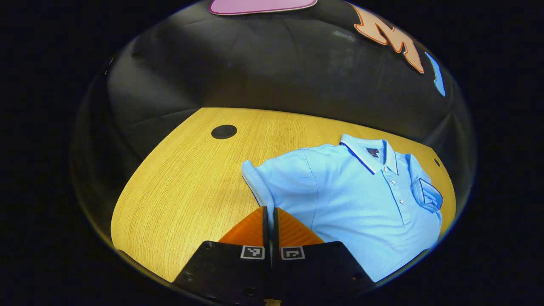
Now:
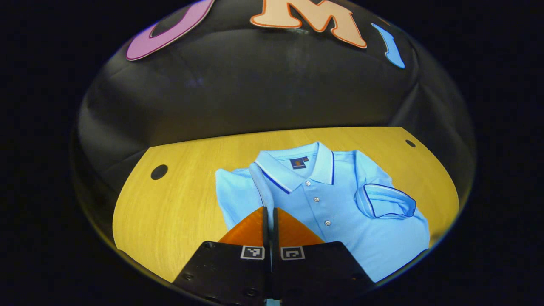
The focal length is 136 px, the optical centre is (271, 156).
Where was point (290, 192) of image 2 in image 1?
[374, 173]
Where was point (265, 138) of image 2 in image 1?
[339, 125]
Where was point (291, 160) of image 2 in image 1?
[367, 149]
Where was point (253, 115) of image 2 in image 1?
[334, 101]
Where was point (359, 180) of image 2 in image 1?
[412, 176]
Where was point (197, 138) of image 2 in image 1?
[269, 108]
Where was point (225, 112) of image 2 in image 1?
[311, 91]
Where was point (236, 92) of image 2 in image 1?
[329, 76]
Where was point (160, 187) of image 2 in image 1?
[226, 147]
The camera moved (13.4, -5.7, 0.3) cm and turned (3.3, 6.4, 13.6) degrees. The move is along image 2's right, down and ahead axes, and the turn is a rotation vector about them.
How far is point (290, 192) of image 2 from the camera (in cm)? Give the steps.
Same point in image 1: (374, 173)
Lens distortion: too large to triangulate
Depth by eye ≈ 21.0 cm
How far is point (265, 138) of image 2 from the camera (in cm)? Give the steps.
Same point in image 1: (339, 125)
Lens distortion: too large to triangulate
Depth by eye ≈ 34.0 cm
